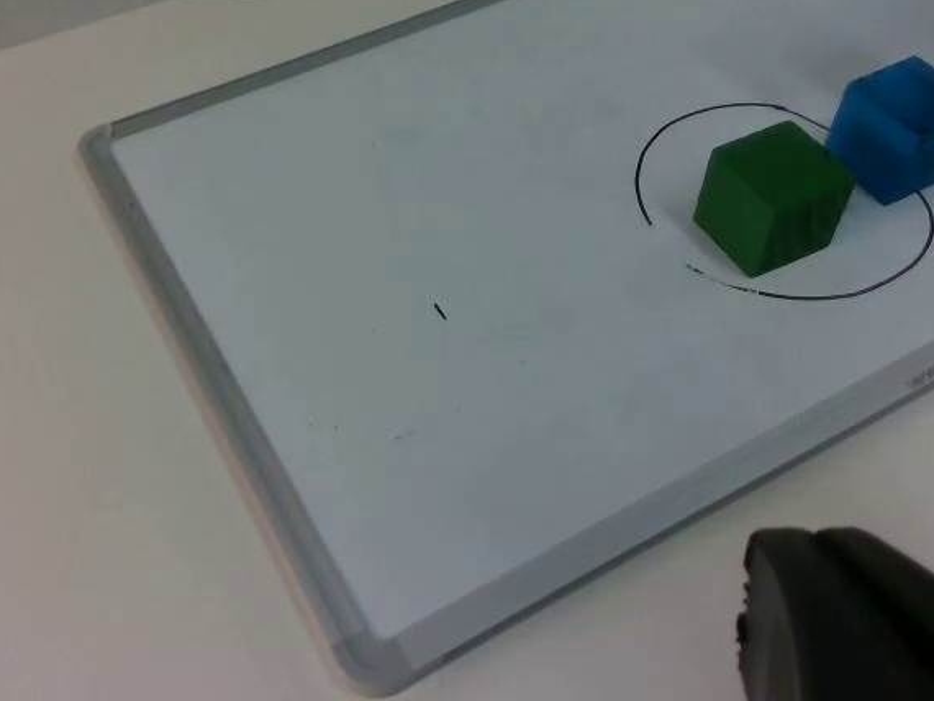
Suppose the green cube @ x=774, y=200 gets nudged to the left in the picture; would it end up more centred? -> Yes
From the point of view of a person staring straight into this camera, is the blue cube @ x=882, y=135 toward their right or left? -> Left
